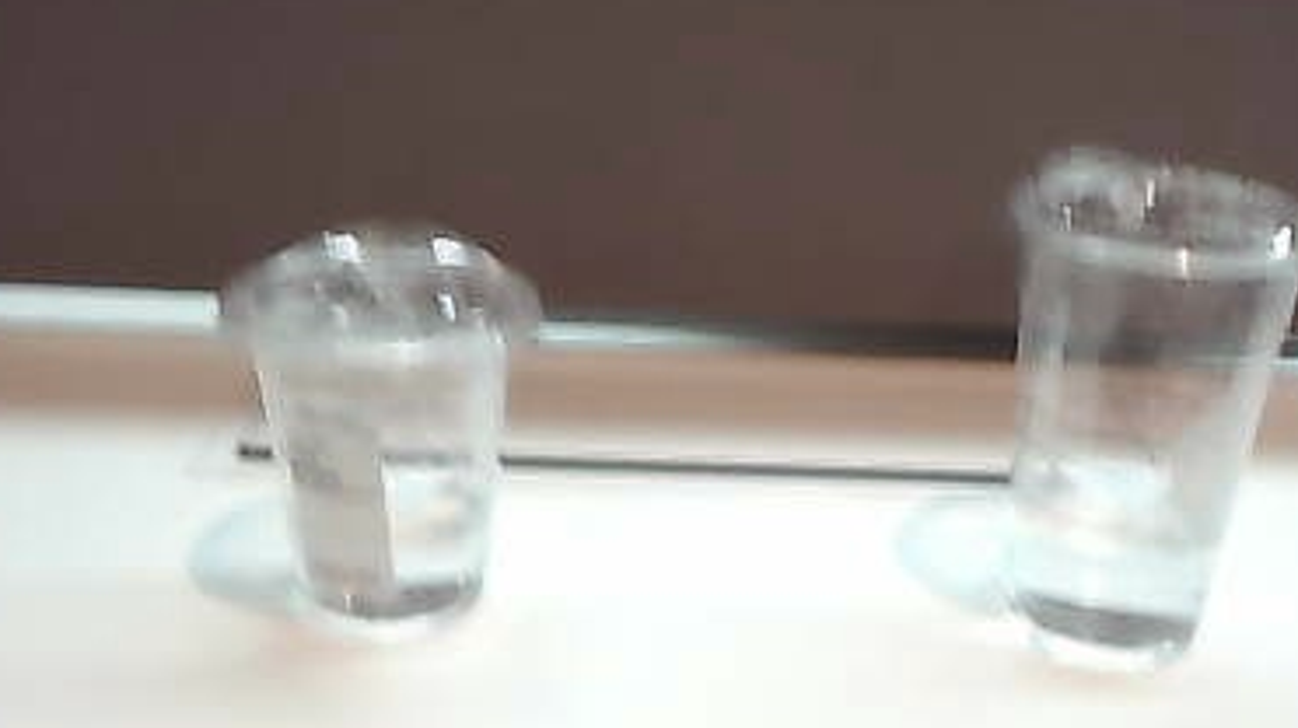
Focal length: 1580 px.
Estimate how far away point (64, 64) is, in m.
0.678
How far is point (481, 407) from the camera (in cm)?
49.8
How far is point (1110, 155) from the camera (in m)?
0.711
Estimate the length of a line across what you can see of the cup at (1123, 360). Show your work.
Actual size ≈ 15.6 cm
Endpoints: (1035, 625), (1188, 167)
Size in pixels = sqrt((1188 - 1035)^2 + (625 - 167)^2) = 483 px
